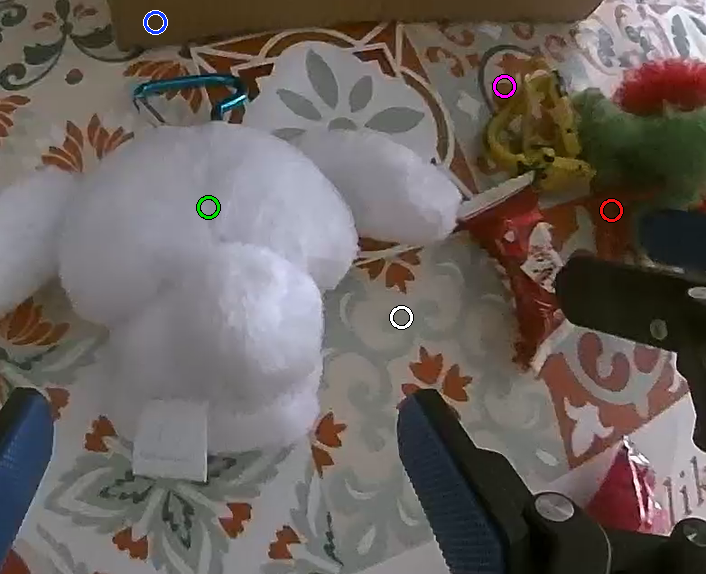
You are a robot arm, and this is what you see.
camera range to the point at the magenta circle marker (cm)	22.9
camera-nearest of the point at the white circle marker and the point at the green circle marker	point at the green circle marker
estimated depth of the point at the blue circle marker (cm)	17.2
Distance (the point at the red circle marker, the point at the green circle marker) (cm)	18.0
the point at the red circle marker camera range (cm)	22.5
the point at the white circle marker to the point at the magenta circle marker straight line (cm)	11.6
